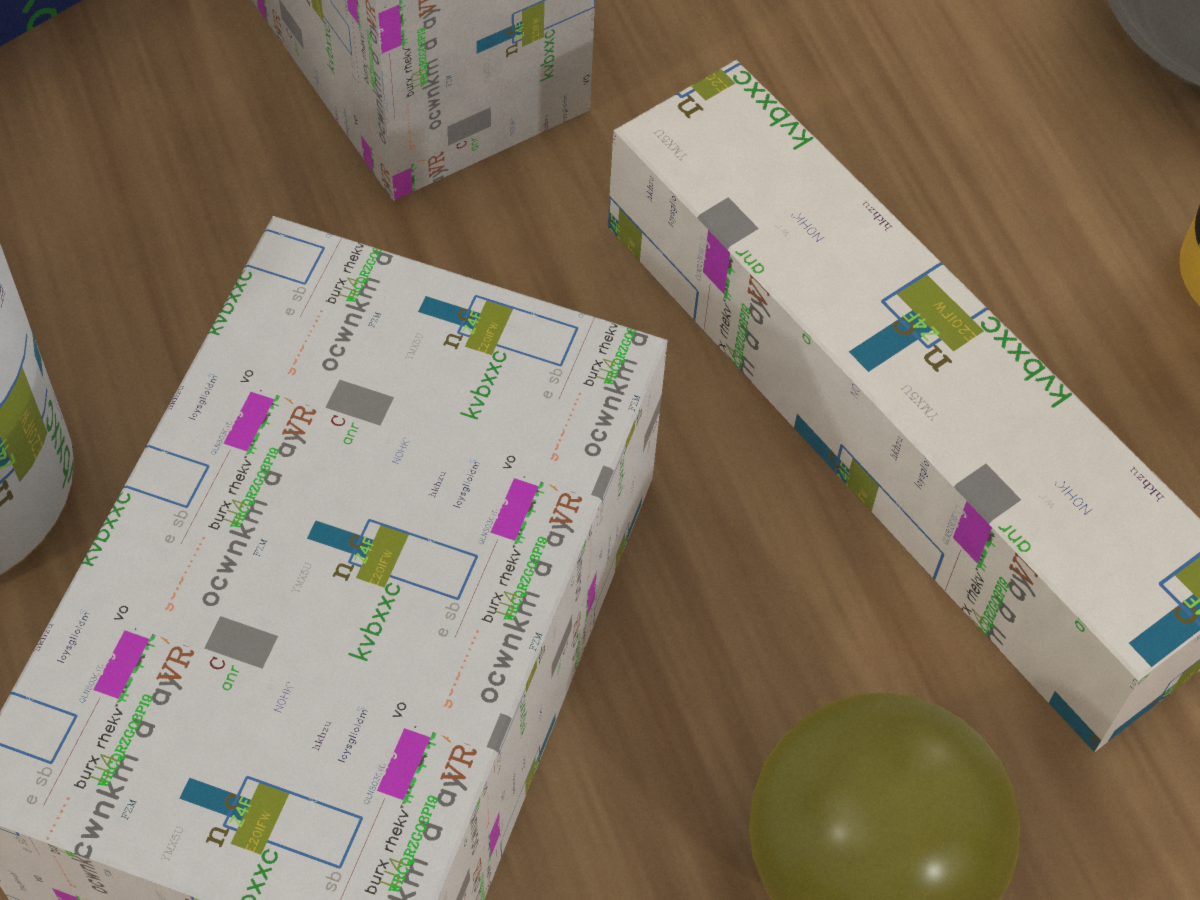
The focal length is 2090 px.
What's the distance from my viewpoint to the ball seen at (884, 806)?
Roughly 41.6 cm.
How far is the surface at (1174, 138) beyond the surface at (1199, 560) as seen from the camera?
Roughly 11.5 cm.
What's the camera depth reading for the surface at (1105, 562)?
Roughly 46.1 cm.
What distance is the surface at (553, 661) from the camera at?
Roughly 44.7 cm.
